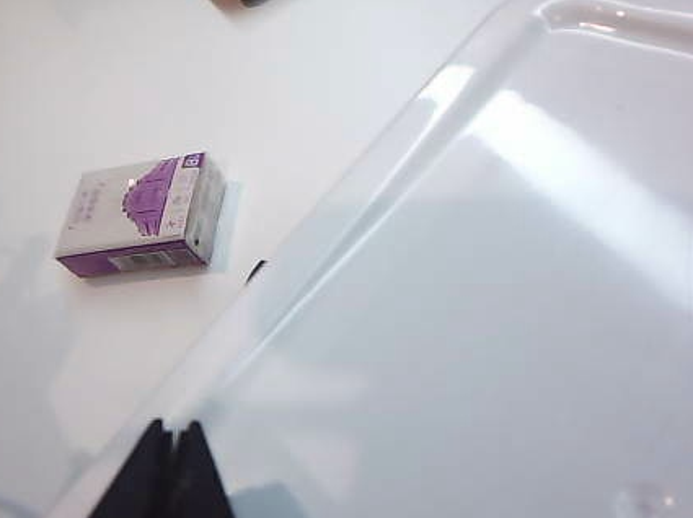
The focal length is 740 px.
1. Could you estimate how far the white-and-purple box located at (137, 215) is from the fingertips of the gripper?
It measures 263 millimeters.
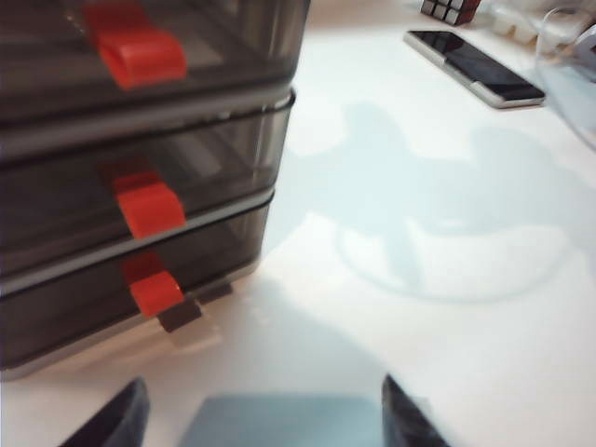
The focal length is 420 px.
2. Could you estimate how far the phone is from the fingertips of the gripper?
It measures 434 millimeters.
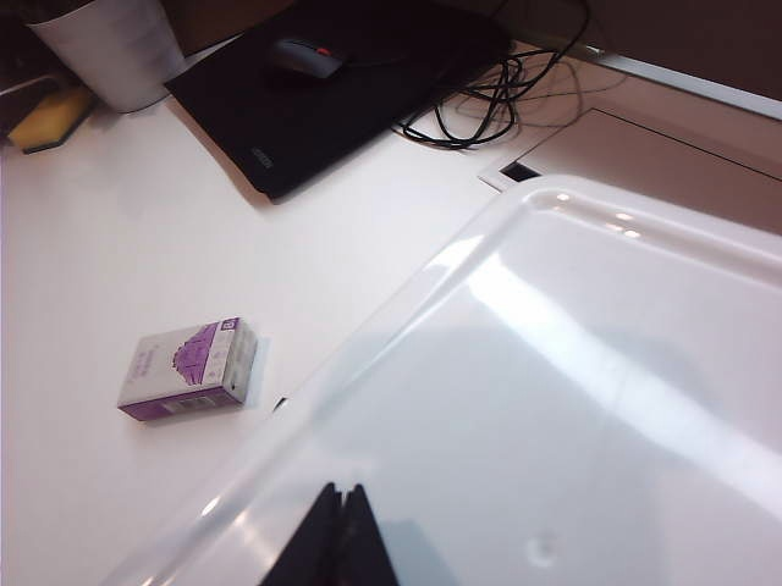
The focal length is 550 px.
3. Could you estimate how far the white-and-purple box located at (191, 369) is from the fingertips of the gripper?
It measures 272 millimeters.
